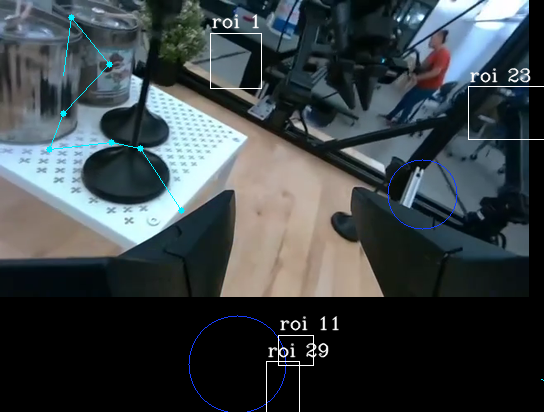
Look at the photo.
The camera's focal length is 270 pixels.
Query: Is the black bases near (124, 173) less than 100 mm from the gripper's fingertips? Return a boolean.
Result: False
